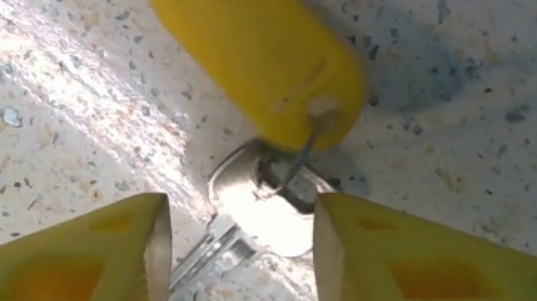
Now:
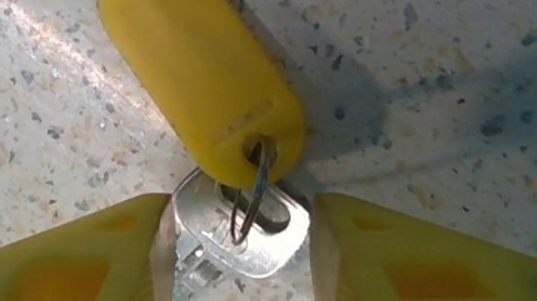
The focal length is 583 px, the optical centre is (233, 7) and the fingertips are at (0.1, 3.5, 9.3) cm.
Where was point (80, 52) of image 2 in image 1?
[129, 38]
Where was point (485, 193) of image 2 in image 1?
[508, 177]
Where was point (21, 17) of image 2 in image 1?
[72, 3]
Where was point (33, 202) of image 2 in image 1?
[74, 182]
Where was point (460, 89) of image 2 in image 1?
[487, 79]
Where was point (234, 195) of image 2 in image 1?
[269, 175]
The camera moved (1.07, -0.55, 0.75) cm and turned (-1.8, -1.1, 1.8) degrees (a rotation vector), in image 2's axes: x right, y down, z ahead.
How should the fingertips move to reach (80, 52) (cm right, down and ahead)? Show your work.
Same point in image 1: (129, 38)
Lens distortion: small
Without the rotation = (129, 38) rotated by (1.8, 1.1, -1.8) degrees = (141, 23)
Parallax in x = 141 − 80 = 61 px
Pixels from centre = 141 − 233 = -92 px
Depth = (focal length × move right − pixels from centre × move ahead) / parallax = (583 × 1.07 − (-92) × 0.75) / 61 = (623.81 − (-69)) / 61 = 692.81 / 61 = 11.4 cm
Right of the camera = (x − centre x) × depth / focal length = (80 − 233) × 11.4 / 583 = -3.0 cm
Down from the camera = (y − centre y) × depth / focal length = (52 − 7) × 11.4 / 583 = 0.9 cm
From the fingertips = (right, down, depth) − fingertips = (-3.0, 0.9, 11.4) − (0.1, 3.5, 9.3) = (-3.1, -2.6, 2.1) cm
Between the fingers? no
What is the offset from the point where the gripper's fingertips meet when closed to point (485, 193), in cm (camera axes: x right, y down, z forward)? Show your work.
Same point in image 1: (508, 177)
Lens distortion: small
Without the rotation = (508, 177) rotated by (1.8, 1.1, -1.8) degrees = (524, 150)
Parallax in y = 150 − 193 = -43 px
Pixels from centre = 150 − 7 = 143 px
Depth = (focal length × move down − pixels from centre × move ahead) / parallax = (583 × (-0.55) − 143 × 0.75) / (-43) = (-320.65 − 107.25) / (-43) = -427.9 / (-43) = 10.0 cm
Right of the camera = (x − centre x) × depth / focal length = (485 − 233) × 10.0 / 583 = 4.3 cm
Down from the camera = (y − centre y) × depth / focal length = (193 − 7) × 10.0 / 583 = 3.2 cm
From the fingertips = (right, down, depth) − fingertips = (4.3, 3.2, 10.0) − (0.1, 3.5, 9.3) = (4.2, -0.3, 0.7) cm
Between the fingers? maybe
